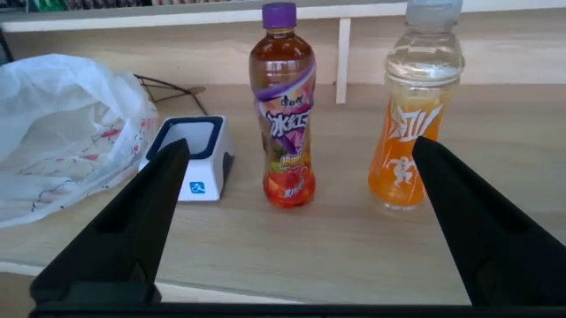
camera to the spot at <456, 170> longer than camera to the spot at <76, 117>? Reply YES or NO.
NO
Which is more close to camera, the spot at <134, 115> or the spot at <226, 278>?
the spot at <226, 278>
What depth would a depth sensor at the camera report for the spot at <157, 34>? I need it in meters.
0.664 meters
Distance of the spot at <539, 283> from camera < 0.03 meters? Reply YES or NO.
NO
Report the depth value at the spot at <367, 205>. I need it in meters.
0.353 meters
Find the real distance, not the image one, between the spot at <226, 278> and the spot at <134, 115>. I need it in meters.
0.329 meters
